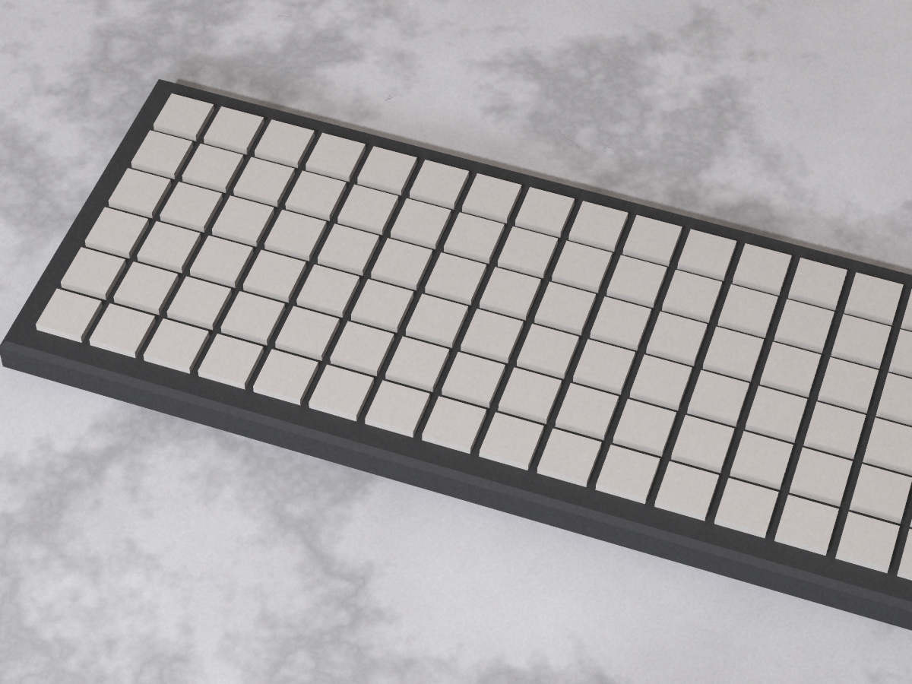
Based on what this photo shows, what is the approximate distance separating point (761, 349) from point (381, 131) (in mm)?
167

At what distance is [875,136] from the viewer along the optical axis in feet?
2.696

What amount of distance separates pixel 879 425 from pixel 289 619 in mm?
195

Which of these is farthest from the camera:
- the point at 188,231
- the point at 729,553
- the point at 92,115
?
the point at 92,115

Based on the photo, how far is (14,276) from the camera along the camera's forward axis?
77.6cm

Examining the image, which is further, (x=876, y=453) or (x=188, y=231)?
(x=188, y=231)

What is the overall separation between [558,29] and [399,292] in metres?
0.154

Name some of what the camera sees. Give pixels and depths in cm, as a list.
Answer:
- keyboard [496,343]: 73.9 cm

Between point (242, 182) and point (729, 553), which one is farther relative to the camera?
point (242, 182)

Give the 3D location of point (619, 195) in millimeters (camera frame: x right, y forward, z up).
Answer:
(57, 802, 51)

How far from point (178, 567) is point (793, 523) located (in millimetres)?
189

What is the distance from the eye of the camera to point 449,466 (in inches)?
28.04

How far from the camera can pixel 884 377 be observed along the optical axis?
0.736m

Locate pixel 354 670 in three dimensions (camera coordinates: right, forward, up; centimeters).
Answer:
(-3.0, 68.3, -9.8)

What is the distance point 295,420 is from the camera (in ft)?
2.370

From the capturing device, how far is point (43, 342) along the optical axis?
2.430ft

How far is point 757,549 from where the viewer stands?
69.5cm

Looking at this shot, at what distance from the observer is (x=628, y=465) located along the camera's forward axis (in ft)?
2.328
